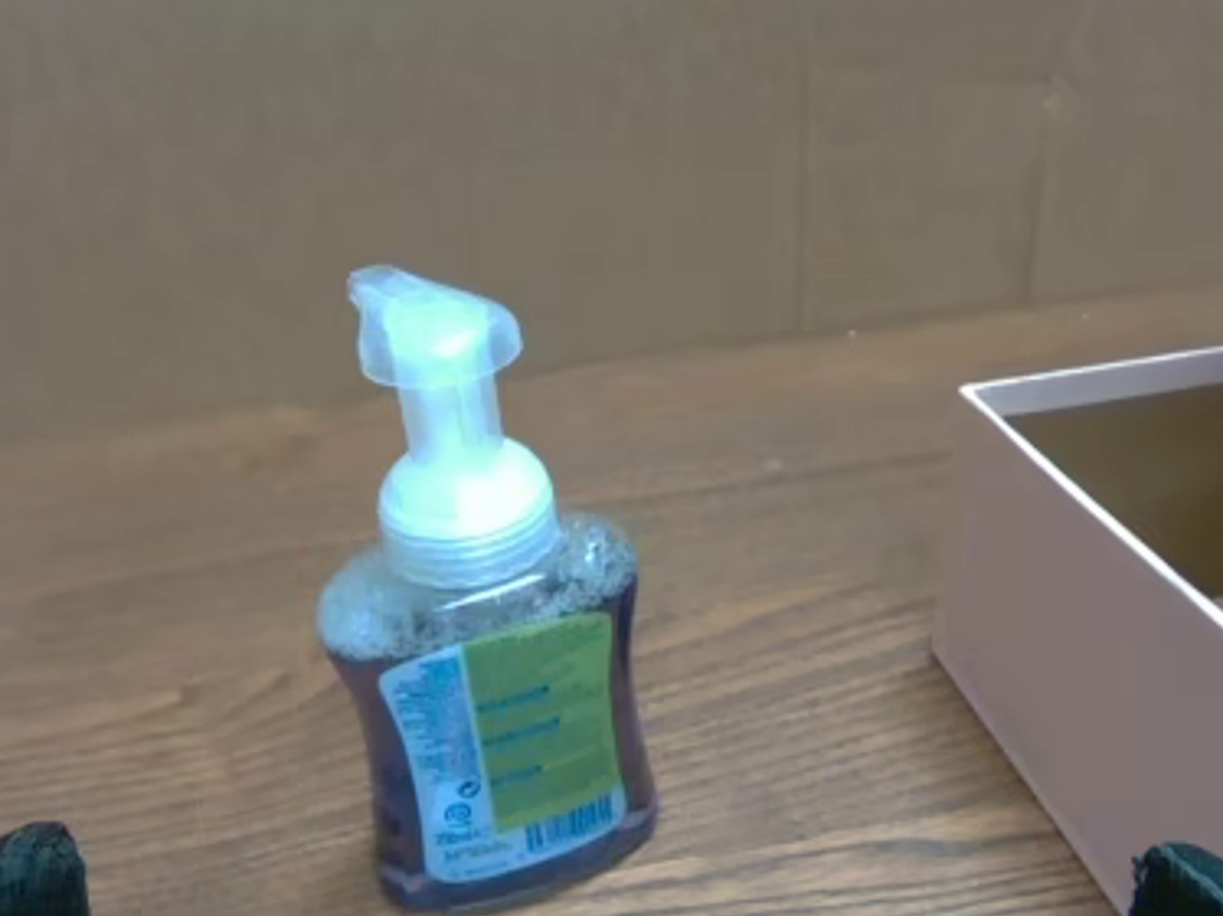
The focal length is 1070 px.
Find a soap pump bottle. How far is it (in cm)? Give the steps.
Location: (475, 613)
Edges: (323, 596), (636, 570)
Apparent size = sqrt((636 - 323)^2 + (596 - 570)^2) = 314 px
Real size: about 7.8 cm
Distance from the camera = focal length * real size / apparent size = 1070 * 7.8 / 314 = 26.6 cm
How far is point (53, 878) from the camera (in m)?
0.090
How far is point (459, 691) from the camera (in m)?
0.256
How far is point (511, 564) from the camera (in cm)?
25.2
